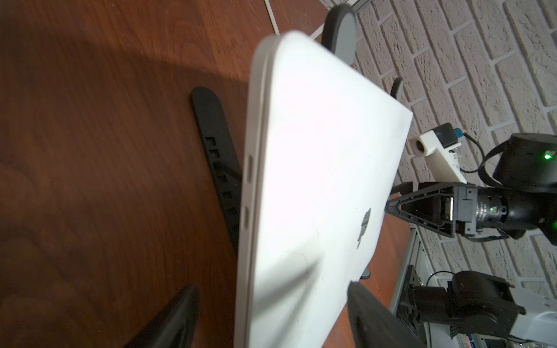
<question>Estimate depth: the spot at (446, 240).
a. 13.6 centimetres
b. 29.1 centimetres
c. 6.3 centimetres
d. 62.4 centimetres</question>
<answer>d</answer>
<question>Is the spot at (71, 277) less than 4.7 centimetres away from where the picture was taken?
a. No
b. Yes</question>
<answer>a</answer>
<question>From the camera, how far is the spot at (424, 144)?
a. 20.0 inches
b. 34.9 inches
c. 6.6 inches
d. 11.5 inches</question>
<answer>d</answer>
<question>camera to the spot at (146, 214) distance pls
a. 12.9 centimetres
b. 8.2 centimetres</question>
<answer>a</answer>
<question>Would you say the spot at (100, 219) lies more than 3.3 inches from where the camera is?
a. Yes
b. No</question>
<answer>a</answer>
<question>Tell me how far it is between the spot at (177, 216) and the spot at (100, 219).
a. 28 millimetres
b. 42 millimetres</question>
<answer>b</answer>
